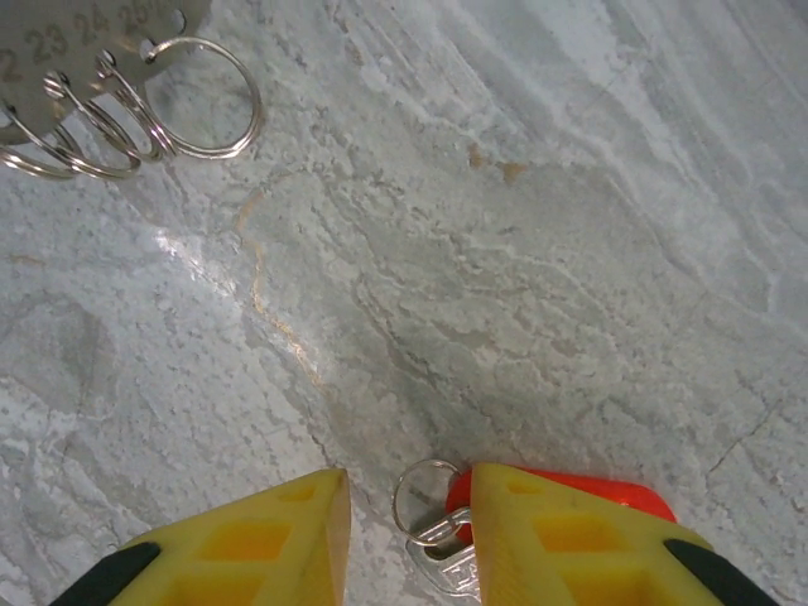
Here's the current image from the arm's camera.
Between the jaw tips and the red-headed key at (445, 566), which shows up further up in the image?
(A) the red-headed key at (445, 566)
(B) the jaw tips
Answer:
(B) the jaw tips
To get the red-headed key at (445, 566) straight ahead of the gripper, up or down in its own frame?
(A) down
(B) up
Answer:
(A) down
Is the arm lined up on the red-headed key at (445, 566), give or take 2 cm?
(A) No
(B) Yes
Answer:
(A) No
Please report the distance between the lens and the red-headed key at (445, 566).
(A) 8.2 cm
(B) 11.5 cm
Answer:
(B) 11.5 cm
